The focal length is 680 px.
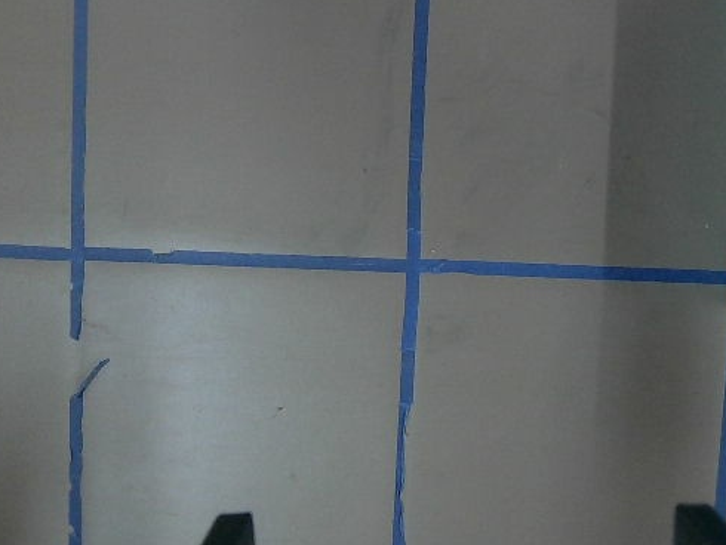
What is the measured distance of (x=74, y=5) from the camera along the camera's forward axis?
507mm

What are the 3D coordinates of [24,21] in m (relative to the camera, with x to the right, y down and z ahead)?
(-0.243, -0.181, 0.511)

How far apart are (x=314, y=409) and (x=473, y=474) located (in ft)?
0.42

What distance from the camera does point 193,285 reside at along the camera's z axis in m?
0.52

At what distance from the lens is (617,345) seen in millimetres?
495

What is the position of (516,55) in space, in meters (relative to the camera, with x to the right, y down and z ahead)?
(0.110, -0.155, 0.483)

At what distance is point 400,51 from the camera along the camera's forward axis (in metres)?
0.49

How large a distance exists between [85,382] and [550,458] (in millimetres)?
354

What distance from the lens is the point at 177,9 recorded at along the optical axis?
0.50 meters

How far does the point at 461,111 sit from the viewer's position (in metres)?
0.49

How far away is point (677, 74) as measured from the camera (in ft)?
1.55

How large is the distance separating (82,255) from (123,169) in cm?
7.1

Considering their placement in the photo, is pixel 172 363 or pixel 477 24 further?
pixel 172 363

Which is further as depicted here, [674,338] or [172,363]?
[172,363]

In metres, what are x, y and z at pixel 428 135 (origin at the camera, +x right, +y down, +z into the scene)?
(0.048, -0.099, 0.493)

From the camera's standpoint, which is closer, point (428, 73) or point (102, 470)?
point (428, 73)

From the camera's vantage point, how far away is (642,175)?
0.48 m

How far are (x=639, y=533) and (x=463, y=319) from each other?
0.21 metres

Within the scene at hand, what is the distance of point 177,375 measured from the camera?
1.723 feet

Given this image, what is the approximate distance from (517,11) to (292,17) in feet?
0.53

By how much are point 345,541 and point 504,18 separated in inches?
15.94
